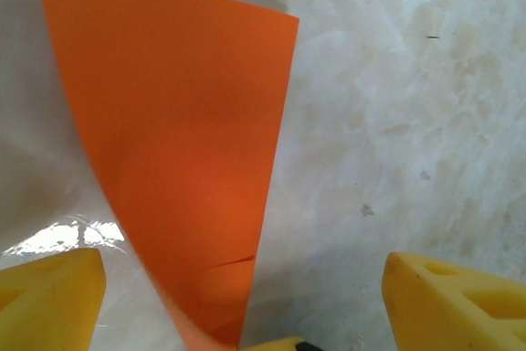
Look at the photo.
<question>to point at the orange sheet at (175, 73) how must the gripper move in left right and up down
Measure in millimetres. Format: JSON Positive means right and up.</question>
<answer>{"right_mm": -22, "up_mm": 40}</answer>
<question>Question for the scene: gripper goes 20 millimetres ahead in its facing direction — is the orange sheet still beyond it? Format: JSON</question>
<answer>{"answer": true}</answer>
